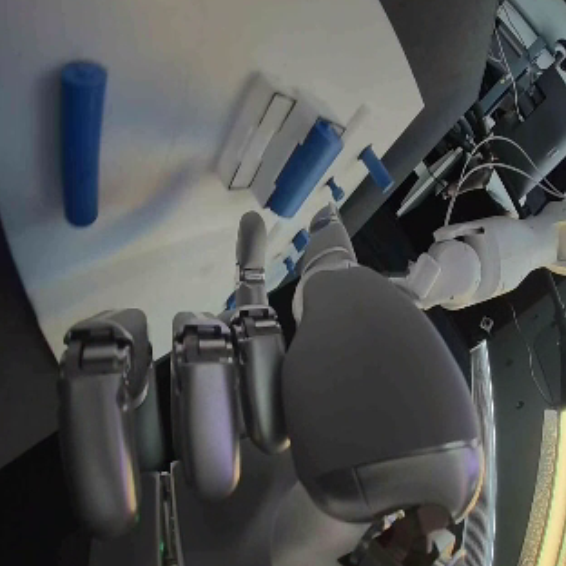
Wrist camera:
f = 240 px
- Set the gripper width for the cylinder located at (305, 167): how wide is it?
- ~2 centimeters
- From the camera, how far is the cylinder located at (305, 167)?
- ~14 centimeters
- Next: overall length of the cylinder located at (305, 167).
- ~6 centimeters
